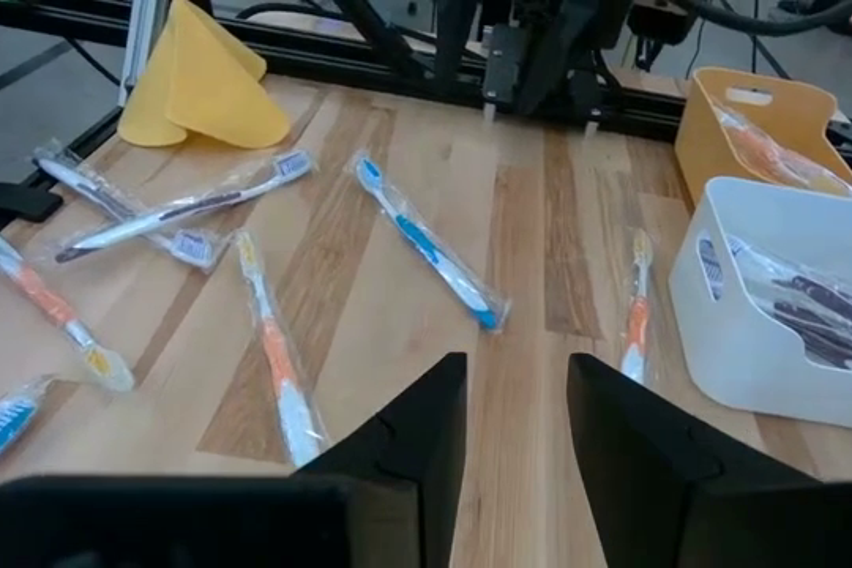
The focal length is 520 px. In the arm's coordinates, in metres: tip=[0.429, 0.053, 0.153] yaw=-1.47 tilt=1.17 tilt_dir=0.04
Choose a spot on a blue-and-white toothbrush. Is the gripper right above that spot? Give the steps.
Blue-and-white toothbrush: pixel (444, 262)
Spot straight below the gripper: below the image
Error right in the image ≈ -0.010 m
Error up in the image ≈ 0.203 m
Image right, in the arm's axes = (cos(yaw), sin(yaw)) = (cos(-1.47), sin(-1.47)) = (0.101, -0.995)
Image up, in the arm's axes = (-sin(yaw), cos(yaw)) = (0.995, 0.101)
Move = error right × image right + error up × image up = -0.010 × (0.101, -0.995) + 0.203 × (0.995, 0.101) = (0.201, 0.030) m
New position = tip + move = (0.429, 0.053) + (0.201, 0.030) = (0.630, 0.083) m
Length of the move = √(0.201² + 0.030²) = 0.203 m
Lined up (within 0.02 m)? 0.203 ≥ 0.02, so no
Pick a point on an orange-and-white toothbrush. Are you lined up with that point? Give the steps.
Orange-and-white toothbrush: pixel (636, 322)
Spot straight below the gripper: below the image
Error right in the image ≈ 0.124 m
Error up in the image ≈ 0.169 m
Image right, in the arm's axes = (cos(yaw), sin(yaw)) = (cos(-1.47), sin(-1.47)) = (0.101, -0.995)
Image up, in the arm's axes = (-sin(yaw), cos(yaw)) = (0.995, 0.101)
Move = error right × image right + error up × image up = 0.124 × (0.101, -0.995) + 0.169 × (0.995, 0.101) = (0.181, -0.106) m
New position = tip + move = (0.429, 0.053) + (0.181, -0.106) = (0.610, -0.053) m
Length of the move = √(0.181² + (-0.106)²) = 0.210 m
Lined up (within 0.02 m)? 0.210 ≥ 0.02, so no
